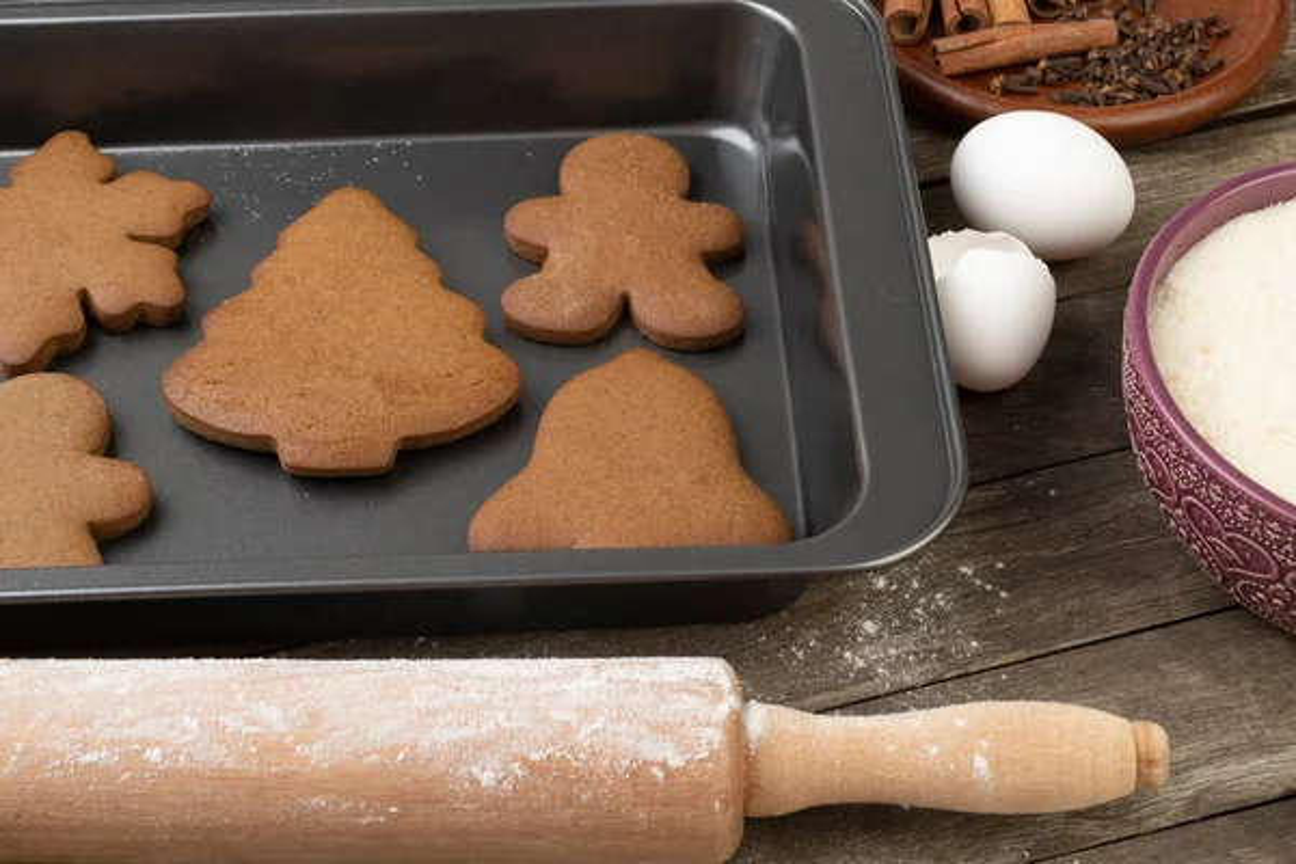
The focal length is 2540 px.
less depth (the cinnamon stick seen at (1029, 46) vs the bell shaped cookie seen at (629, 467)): the bell shaped cookie
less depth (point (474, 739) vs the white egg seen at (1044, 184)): point (474, 739)
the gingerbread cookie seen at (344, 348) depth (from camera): 75.8 centimetres
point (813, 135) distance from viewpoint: 76.8 centimetres
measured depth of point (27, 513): 71.0 centimetres
